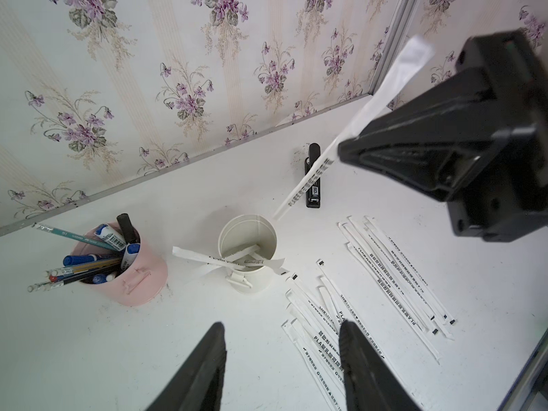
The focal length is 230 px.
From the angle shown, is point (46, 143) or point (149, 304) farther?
point (46, 143)

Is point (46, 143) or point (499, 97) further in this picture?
point (46, 143)

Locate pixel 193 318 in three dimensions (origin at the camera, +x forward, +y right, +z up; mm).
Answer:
(408, -136, -181)

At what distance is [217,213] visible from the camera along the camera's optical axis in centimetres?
52.3

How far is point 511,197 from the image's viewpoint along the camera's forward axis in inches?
4.30

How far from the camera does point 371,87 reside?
841mm

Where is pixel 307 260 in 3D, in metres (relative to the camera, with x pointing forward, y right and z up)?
(0.468, 0.069, -0.104)

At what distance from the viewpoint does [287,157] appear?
2.047 feet

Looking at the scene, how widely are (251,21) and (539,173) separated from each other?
561mm

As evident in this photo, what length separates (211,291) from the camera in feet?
1.416

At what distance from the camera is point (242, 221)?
0.399m

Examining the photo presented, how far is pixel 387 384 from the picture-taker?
63mm

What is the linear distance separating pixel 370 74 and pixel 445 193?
32.44 inches

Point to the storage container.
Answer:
(259,282)

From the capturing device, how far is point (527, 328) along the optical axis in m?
0.405

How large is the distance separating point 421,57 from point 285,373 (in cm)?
41.3

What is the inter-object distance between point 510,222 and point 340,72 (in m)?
0.743

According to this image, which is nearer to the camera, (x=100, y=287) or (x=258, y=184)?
(x=100, y=287)
